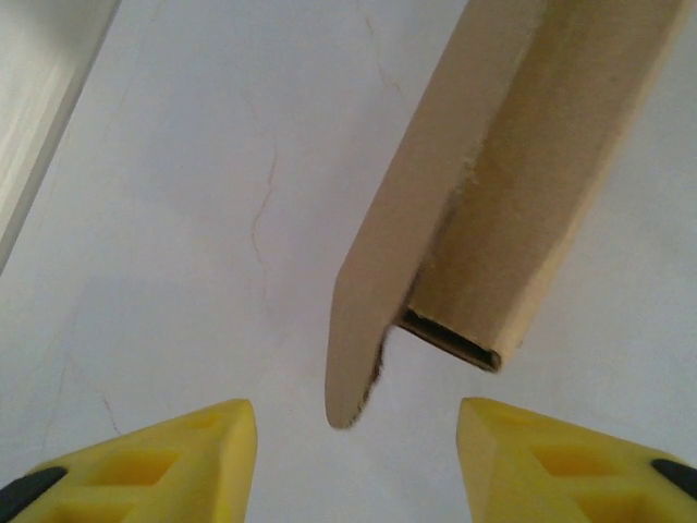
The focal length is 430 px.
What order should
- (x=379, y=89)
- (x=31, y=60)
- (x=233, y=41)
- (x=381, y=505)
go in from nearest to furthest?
(x=381, y=505) → (x=379, y=89) → (x=233, y=41) → (x=31, y=60)

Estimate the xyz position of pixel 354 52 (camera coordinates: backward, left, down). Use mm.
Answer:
(-328, -4, -160)

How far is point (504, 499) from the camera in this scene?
0.067 m

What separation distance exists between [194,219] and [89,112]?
206 mm

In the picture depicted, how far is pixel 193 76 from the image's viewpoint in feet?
1.300

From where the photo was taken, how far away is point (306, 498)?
0.968 feet

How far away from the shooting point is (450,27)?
0.979 ft

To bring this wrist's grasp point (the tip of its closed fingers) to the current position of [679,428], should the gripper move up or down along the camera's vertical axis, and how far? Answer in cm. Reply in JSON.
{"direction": "down", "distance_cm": 5.2}

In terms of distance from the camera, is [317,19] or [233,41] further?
[233,41]

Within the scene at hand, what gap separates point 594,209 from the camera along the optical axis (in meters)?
0.247

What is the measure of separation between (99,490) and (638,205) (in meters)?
0.275

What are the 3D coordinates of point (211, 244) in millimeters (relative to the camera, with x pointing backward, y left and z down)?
(-360, 115, -14)

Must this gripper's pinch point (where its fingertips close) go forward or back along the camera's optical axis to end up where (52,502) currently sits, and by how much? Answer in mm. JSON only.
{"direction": "back", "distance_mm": 37}

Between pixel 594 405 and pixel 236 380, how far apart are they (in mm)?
243

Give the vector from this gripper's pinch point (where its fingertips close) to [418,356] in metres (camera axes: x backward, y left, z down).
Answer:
(-0.183, -0.043, 0.027)

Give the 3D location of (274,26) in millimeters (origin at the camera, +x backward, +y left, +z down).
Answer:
(-364, 63, -200)

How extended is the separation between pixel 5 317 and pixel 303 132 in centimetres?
40.2

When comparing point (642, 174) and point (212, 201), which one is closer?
point (642, 174)

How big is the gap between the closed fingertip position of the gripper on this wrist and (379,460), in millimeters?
209

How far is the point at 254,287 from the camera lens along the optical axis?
1.103 ft

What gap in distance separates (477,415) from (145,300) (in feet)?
1.204

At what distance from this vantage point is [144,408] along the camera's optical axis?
14.44 inches

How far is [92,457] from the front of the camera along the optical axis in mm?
68

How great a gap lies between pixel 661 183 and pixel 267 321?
26.8 centimetres

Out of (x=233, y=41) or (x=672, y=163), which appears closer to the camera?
(x=672, y=163)

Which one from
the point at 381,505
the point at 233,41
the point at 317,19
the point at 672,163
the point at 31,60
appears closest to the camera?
the point at 672,163

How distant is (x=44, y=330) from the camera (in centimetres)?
43.7
